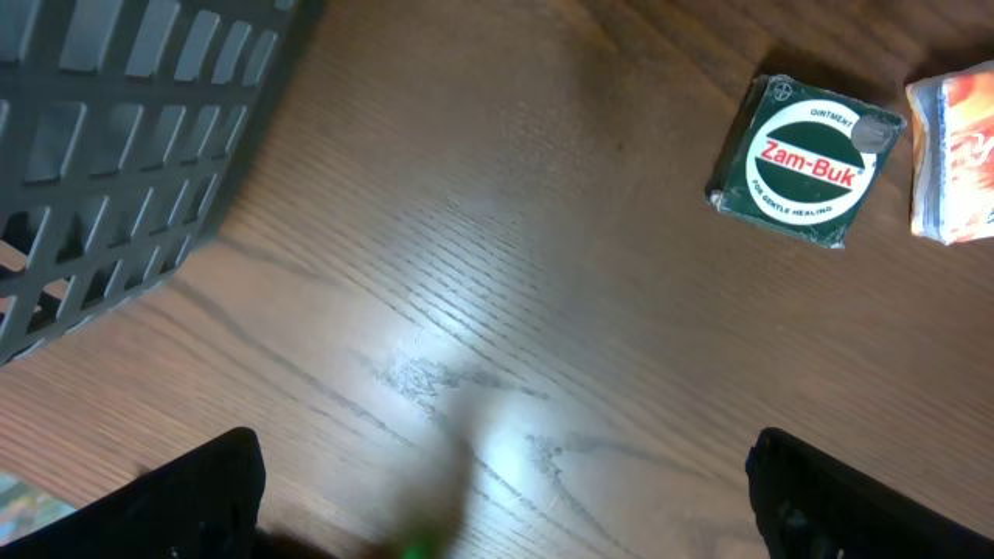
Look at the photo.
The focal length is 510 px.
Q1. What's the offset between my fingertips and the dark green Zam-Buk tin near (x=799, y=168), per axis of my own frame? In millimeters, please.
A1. You'd move 137 mm to the right, 17 mm up and 158 mm forward.

